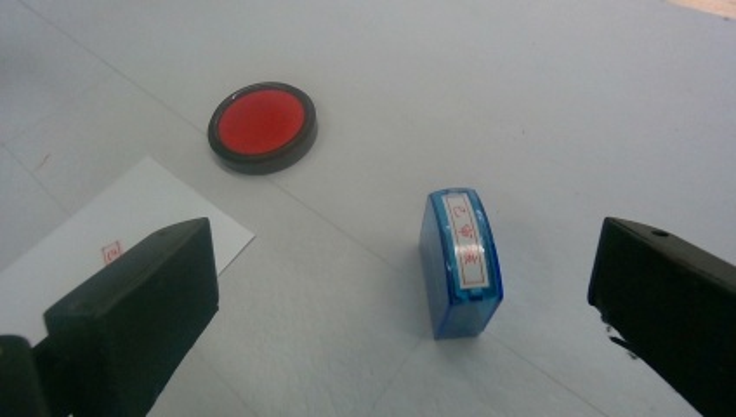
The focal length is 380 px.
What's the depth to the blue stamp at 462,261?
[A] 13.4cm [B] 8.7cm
A
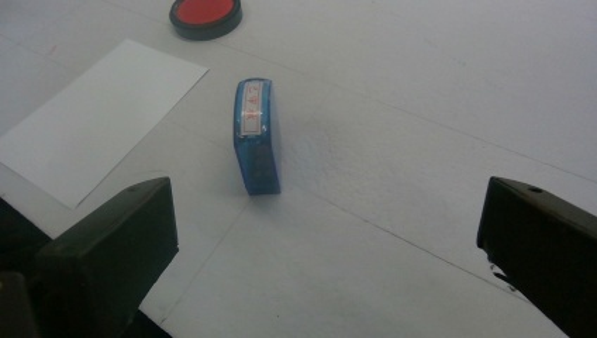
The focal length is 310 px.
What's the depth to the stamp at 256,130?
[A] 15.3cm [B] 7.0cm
A
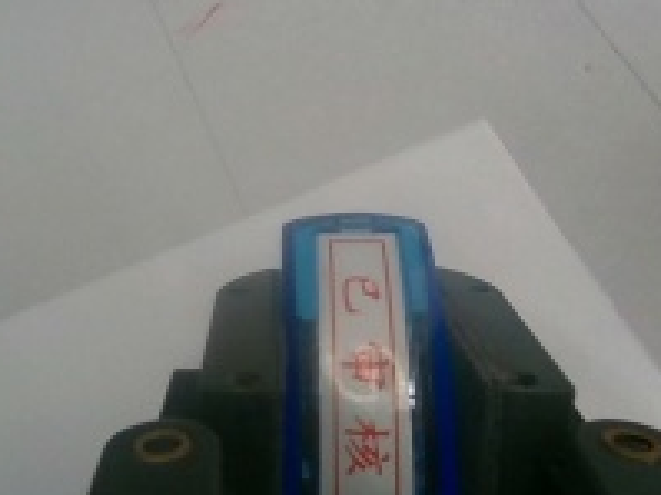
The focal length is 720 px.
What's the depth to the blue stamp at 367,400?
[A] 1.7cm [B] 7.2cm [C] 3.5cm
B
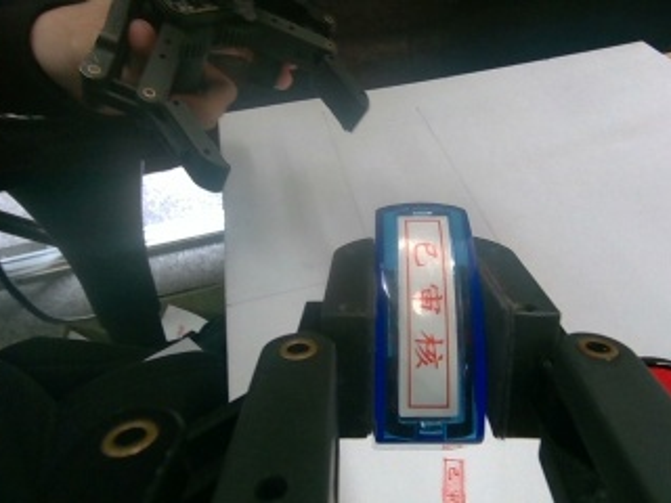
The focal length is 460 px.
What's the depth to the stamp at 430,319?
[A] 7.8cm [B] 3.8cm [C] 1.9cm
A
